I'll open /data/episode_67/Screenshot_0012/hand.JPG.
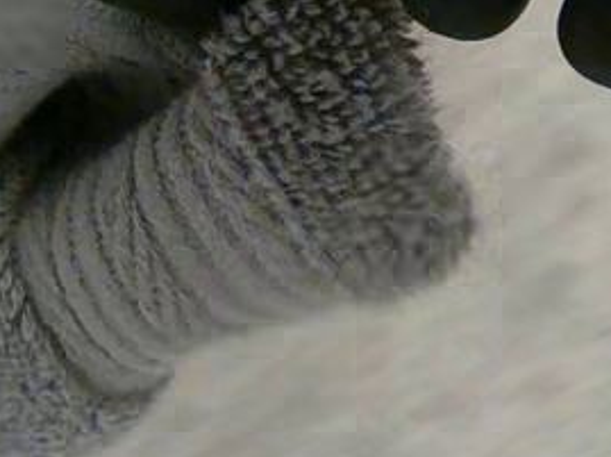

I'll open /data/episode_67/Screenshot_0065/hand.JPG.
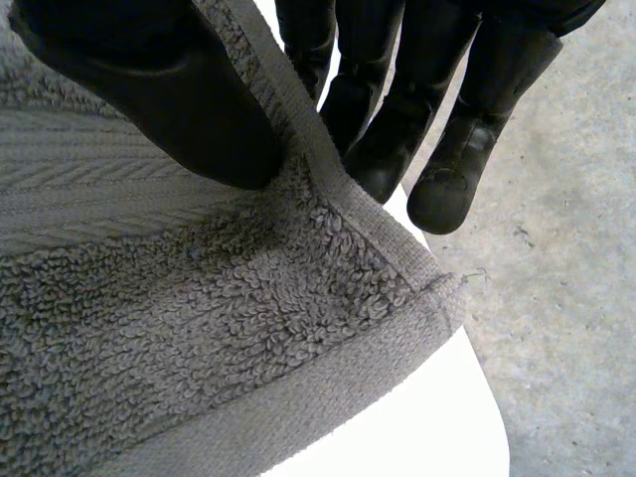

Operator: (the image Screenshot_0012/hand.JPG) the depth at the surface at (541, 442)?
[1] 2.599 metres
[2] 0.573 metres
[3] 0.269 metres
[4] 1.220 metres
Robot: [2] 0.573 metres
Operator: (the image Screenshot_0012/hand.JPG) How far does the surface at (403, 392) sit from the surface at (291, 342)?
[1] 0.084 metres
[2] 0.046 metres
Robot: [1] 0.084 metres
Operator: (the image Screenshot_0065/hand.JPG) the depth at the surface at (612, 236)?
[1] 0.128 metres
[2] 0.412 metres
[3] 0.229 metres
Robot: [2] 0.412 metres
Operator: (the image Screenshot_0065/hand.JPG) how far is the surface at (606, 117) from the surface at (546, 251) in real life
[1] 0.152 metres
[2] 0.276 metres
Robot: [1] 0.152 metres
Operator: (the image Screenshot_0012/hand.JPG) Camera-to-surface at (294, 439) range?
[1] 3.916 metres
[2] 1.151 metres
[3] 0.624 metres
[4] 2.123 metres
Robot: [3] 0.624 metres
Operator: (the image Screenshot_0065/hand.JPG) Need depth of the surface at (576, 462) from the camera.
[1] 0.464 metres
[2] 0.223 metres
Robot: [1] 0.464 metres
